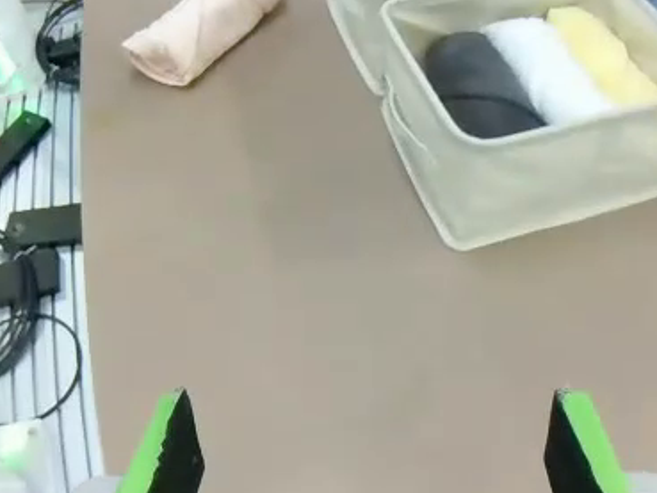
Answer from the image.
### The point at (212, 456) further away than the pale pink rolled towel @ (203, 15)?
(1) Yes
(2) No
(2) No

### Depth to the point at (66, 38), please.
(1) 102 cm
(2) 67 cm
(1) 102 cm

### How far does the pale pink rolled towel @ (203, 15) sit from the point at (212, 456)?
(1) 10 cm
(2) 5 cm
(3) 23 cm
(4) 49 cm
(4) 49 cm

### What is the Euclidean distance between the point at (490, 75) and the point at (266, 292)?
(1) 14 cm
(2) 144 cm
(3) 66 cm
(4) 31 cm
(4) 31 cm

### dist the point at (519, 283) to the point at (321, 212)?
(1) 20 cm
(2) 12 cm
(1) 20 cm

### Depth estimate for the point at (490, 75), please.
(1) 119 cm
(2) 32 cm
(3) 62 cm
(3) 62 cm

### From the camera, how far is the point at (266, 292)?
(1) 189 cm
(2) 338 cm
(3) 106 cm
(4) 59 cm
(4) 59 cm

